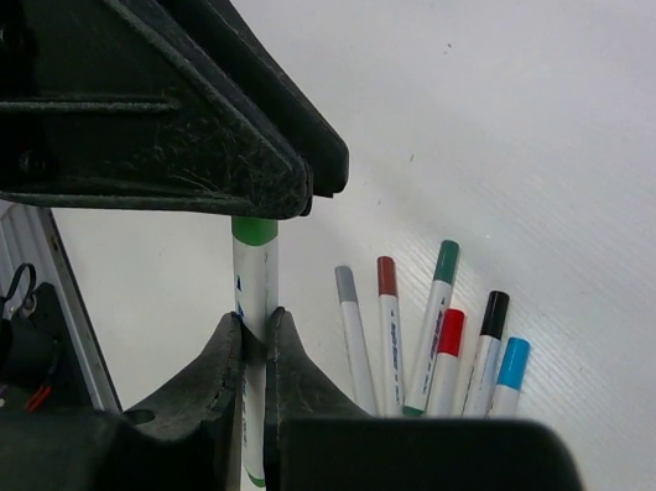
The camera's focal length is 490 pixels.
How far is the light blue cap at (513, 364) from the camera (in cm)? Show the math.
Actual span ~ 3.0 cm
Endpoints: (508, 386), (521, 338)
Span in the image = sqrt((521 - 508)**2 + (386 - 338)**2) = 50 px
Depth = focal length * actual span / span in the image = 490 * 3.0 / 50 = 29.4 cm
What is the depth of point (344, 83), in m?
0.45
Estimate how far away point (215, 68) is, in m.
0.11
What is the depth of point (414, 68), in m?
0.41
